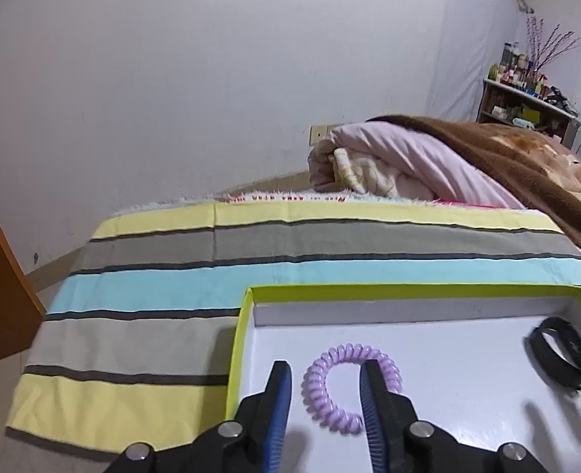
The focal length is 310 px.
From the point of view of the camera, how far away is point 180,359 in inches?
6.79

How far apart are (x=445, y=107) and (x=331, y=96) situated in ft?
3.05

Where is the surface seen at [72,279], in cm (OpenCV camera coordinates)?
(-19.9, 2.9, 23.0)

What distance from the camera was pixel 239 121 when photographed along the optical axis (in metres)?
1.16

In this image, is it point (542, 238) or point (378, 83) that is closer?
point (542, 238)

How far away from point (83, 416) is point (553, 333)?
34.4cm

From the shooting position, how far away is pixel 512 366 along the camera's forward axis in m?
0.16

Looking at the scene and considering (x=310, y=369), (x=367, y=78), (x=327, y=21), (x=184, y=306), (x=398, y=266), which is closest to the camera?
(x=310, y=369)

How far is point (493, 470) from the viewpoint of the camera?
0.05m

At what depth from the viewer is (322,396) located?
14.7 cm

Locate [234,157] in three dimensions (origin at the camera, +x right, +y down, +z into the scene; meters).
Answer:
(-0.227, -0.323, 1.231)

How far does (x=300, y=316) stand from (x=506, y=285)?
15.0 cm

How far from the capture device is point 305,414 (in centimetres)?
14.3

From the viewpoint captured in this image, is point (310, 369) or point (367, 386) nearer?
point (367, 386)

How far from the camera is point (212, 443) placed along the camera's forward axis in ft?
0.22

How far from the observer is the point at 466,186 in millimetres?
462

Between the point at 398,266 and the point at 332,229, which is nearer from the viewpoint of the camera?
the point at 398,266

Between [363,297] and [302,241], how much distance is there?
0.10 metres

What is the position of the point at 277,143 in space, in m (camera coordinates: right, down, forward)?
(-0.060, -0.398, 1.299)

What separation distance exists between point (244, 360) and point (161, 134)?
107.0 centimetres

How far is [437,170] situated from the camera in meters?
0.50

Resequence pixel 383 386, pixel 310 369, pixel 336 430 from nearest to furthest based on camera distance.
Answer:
pixel 383 386 → pixel 336 430 → pixel 310 369

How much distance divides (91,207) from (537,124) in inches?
106.97
